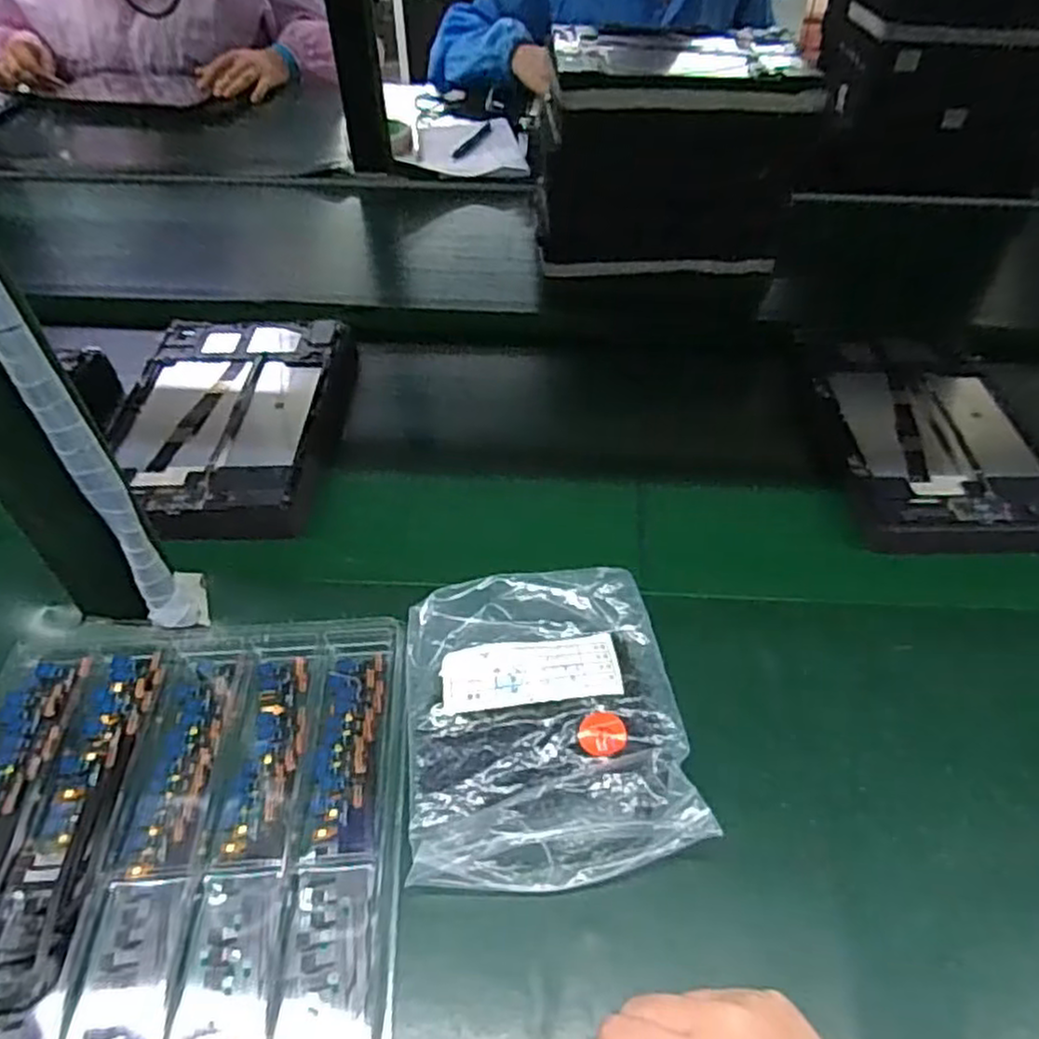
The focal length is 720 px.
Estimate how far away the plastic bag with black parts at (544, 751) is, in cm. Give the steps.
Opposite edges: (562, 570), (562, 892)
Real size ≈ 17.2 cm
Size in pixels = 892 − 570 = 322 px
Depth = focal length × real size / size in pixels = 720 × 17.2 / 322 = 38.5 cm
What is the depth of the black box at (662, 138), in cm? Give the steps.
Opposite edges: (533, 138), (816, 138)
Real size ≈ 29.4 cm
Size in pixels = 816 − 533 = 283 px
Depth = focal length × real size / size in pixels = 720 × 29.4 / 283 = 74.8 cm
